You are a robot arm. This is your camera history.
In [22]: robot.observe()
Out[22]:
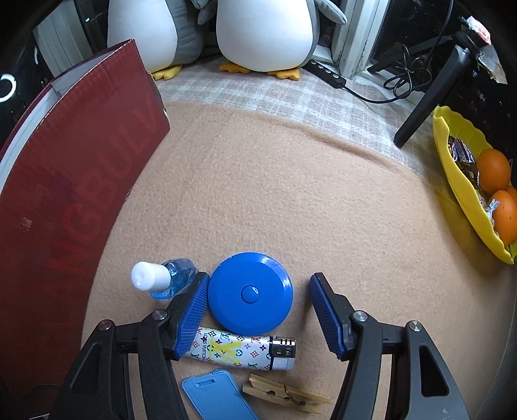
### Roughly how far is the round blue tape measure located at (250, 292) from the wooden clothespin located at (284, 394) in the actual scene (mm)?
72 mm

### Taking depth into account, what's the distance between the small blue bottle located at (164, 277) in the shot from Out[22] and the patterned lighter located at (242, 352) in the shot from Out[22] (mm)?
63 mm

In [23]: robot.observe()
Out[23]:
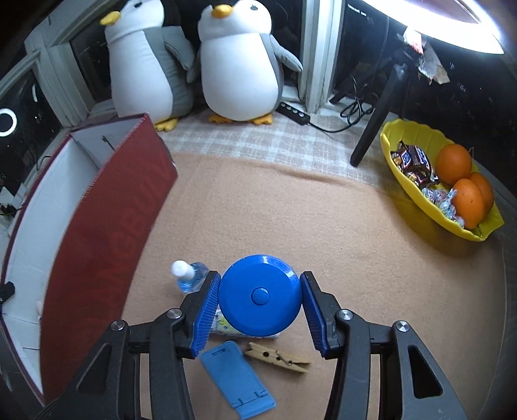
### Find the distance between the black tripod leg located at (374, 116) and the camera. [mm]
194 mm

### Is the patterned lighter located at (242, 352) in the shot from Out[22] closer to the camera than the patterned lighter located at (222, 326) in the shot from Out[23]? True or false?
true

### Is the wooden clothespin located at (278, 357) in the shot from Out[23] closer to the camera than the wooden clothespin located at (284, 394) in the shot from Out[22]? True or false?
false

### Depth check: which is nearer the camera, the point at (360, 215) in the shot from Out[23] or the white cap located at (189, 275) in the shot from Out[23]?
the white cap located at (189, 275) in the shot from Out[23]

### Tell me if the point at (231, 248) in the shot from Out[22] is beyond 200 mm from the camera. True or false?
false

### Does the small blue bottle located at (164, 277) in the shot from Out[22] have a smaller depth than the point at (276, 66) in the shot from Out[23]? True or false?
true

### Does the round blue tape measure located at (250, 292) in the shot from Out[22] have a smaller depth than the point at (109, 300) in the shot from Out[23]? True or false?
true

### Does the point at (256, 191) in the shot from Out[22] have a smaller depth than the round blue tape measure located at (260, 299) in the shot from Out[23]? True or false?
false

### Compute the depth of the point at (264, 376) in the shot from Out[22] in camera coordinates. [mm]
102 mm

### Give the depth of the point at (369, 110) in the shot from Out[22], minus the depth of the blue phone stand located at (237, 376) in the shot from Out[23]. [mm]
47 mm

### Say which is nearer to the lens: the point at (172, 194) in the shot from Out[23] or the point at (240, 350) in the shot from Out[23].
the point at (240, 350) in the shot from Out[23]

